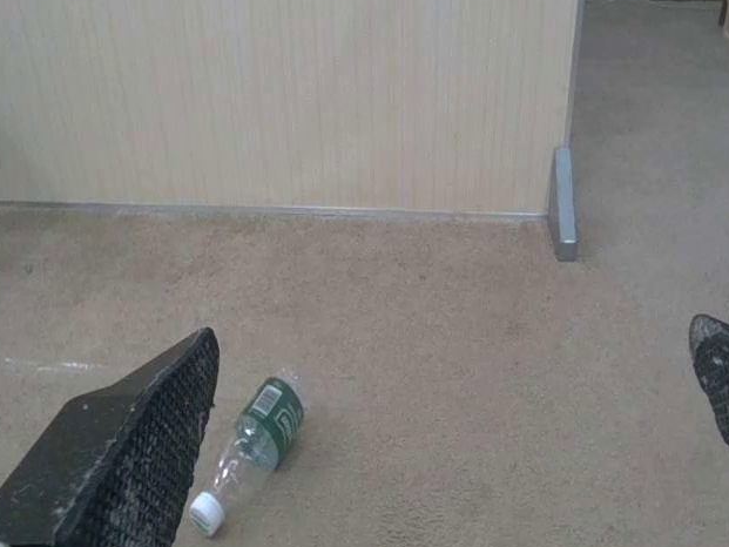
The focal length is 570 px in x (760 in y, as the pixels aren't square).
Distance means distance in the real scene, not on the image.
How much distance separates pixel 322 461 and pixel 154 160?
2.319 feet

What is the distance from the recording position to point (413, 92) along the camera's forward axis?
1021 millimetres

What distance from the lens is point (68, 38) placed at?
3.599ft

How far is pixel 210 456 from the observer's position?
652mm

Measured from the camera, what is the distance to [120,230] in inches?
44.02

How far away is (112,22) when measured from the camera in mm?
1077

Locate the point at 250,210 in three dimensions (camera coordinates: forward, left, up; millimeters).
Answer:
(1157, 220, 90)

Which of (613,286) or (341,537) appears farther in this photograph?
(613,286)

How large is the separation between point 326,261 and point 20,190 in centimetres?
68.3

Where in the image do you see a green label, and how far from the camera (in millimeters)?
(275, 412), 647 millimeters

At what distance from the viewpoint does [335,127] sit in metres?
1.062

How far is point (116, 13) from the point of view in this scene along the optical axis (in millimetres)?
1072

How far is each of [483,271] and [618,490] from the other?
0.404 m

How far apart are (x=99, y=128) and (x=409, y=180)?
0.599 metres

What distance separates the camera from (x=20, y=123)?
45.84 inches

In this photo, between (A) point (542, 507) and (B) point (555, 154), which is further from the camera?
(B) point (555, 154)

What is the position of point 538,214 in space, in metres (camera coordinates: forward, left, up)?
(1.074, -0.333, 0.084)

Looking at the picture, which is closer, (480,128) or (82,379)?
(82,379)
